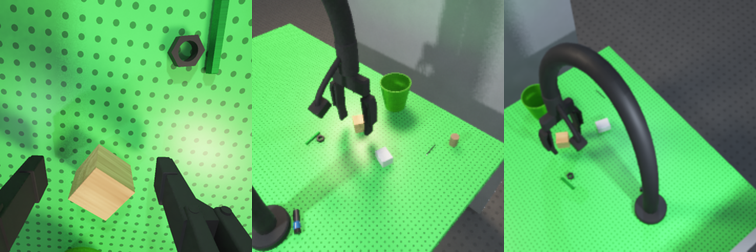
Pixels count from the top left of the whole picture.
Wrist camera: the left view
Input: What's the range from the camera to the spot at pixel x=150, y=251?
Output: Measured from the camera, the spot at pixel x=150, y=251 is 21.6 cm away.
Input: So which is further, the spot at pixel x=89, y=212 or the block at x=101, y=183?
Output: Of the spot at pixel x=89, y=212 and the block at x=101, y=183, the one sitting further away is the spot at pixel x=89, y=212.
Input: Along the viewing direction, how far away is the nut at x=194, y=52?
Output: From the lens, the nut at x=194, y=52 is about 13.2 cm away.
